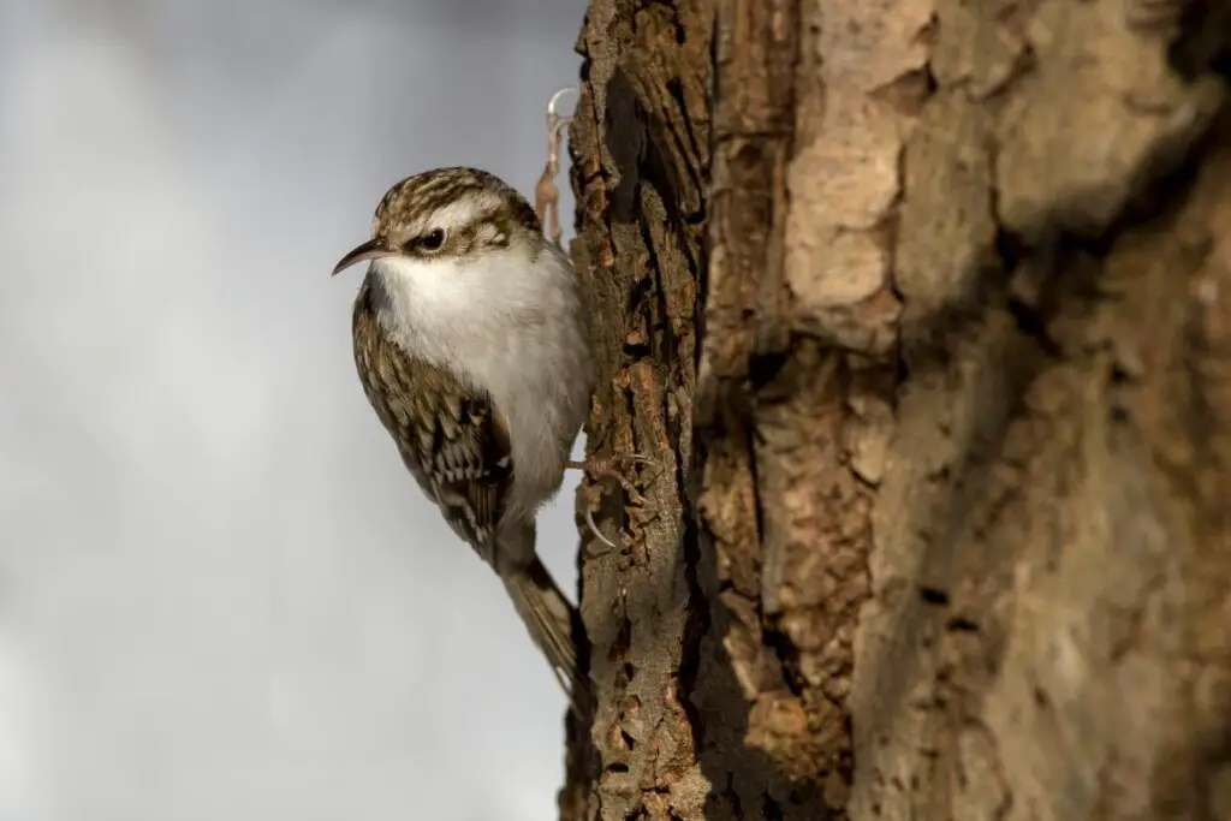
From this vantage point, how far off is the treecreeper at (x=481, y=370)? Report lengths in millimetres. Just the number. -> 430
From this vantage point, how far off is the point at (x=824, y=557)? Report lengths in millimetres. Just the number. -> 288
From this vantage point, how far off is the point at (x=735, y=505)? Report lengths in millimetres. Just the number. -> 297
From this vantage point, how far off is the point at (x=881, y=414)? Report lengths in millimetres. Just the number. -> 286
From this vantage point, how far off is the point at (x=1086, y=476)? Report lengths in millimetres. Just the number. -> 265
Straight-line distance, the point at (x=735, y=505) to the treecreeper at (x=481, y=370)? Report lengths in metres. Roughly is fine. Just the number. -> 0.14
